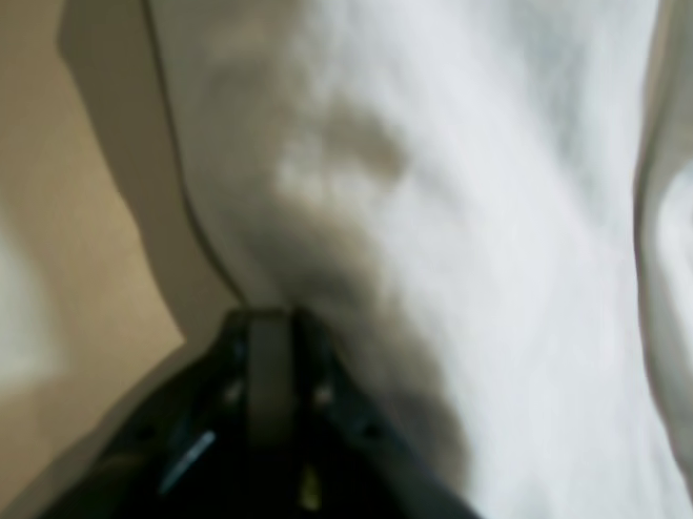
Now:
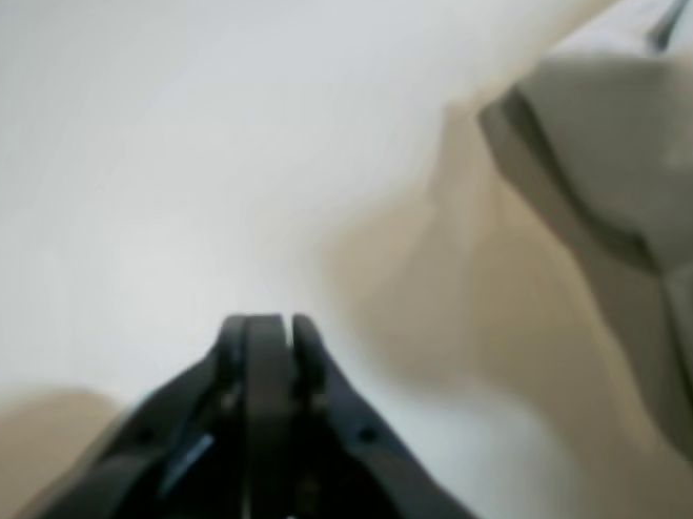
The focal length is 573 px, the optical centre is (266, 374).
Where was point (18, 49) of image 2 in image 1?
out of view
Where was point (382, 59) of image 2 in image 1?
out of view
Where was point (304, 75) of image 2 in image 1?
out of view
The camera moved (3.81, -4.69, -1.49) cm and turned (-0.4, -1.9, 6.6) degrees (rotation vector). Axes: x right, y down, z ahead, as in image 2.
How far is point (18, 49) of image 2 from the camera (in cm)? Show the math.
Match in image 1: out of view, so can't triangulate
Estimated depth ≈ 14.0 cm
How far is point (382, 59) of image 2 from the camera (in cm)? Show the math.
Match in image 1: out of view, so can't triangulate
Estimated depth ≈ 17.3 cm
